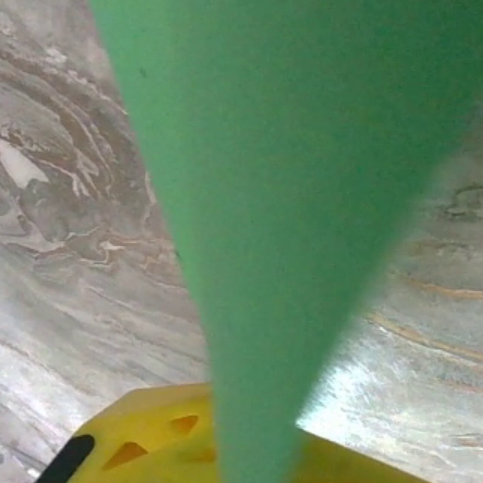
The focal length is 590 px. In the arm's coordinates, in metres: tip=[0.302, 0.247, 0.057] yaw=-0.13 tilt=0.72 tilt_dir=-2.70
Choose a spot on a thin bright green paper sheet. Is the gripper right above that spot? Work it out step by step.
Thin bright green paper sheet: at (308, 24)
Where the gripper would land: (366, 279)
Error right in the picture ≈ -0.013 m
Error up in the picture ≈ 0.054 m
Picture right, in the arm's axes = (cos(yaw), sin(yaw)) = (cos(-0.13), sin(-0.13)) = (0.992, -0.130)
Picture up, in the arm's axes = (-sin(yaw), cos(yaw)) = (0.130, 0.992)
Move = error right × picture right + error up × picture up = -0.013 × (0.992, -0.130) + 0.054 × (0.130, 0.992) = (-0.006, 0.055) m
Target = tip + move = (0.302, 0.247) + (-0.006, 0.055) = (0.296, 0.302) m
Distance to move = √((-0.006)² + 0.055²) = 0.055 m
Lined up (within 0.02 m)? 0.055 ≥ 0.02, so no
